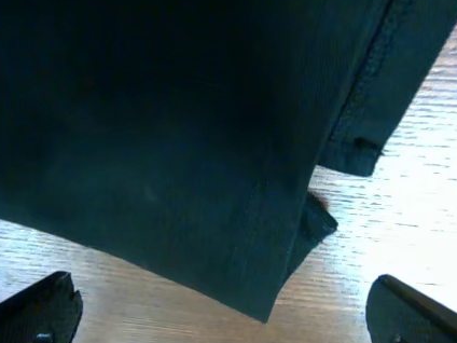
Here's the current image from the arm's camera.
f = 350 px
Compared with the jaws, the black fabric at (112, 105) is off to the left.
The forward distance from the fingertips along the gripper's axis to the black fabric at (112, 105) is 5 centimetres.
The up/down move of the end effector in its own frame that lines it up with the black fabric at (112, 105) is 4 centimetres up.
